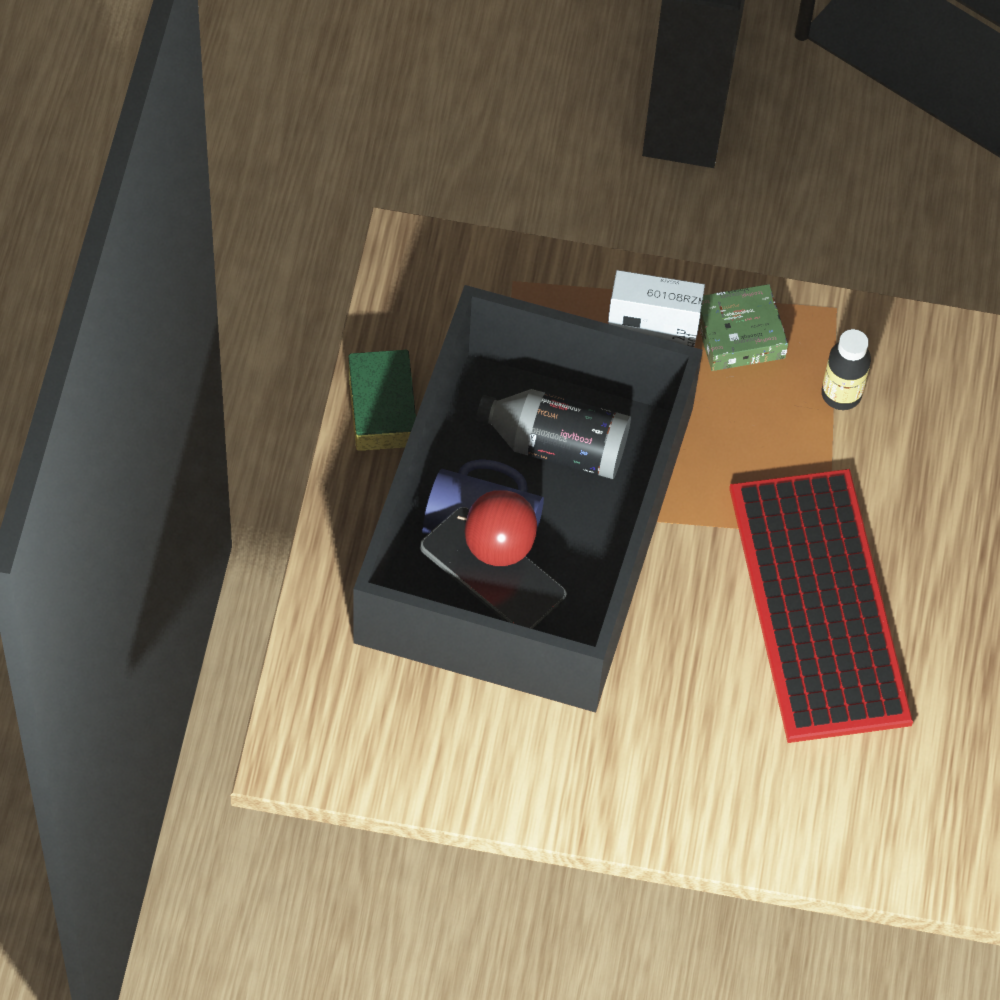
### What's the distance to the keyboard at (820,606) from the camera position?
11.7 feet

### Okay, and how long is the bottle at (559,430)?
0.5 feet

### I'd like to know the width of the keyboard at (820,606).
0.4 feet

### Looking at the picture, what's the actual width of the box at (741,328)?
0.3 feet

